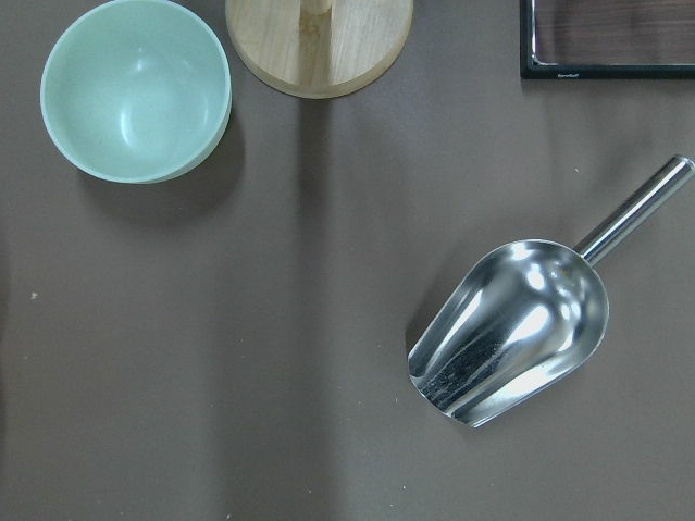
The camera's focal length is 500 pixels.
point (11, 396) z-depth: 393 millimeters.
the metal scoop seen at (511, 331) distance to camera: 359 millimeters.
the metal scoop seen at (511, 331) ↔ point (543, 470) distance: 111 millimeters.
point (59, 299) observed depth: 397 millimeters.
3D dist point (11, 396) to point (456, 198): 381 millimeters.
